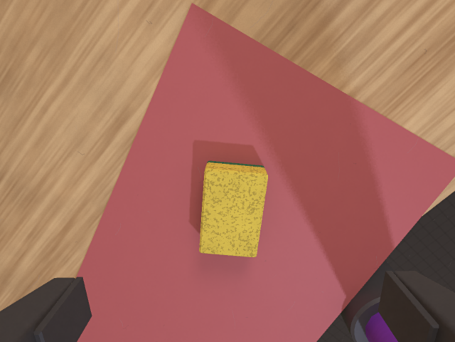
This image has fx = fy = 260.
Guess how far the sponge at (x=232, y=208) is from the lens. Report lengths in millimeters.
248 mm.
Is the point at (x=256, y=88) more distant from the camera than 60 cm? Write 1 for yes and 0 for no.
0
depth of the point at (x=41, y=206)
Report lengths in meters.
0.283 m.
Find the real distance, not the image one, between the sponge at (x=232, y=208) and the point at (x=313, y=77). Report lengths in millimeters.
140 mm.
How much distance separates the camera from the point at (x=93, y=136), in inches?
10.2 in.
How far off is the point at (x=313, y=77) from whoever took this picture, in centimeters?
24.0 cm.
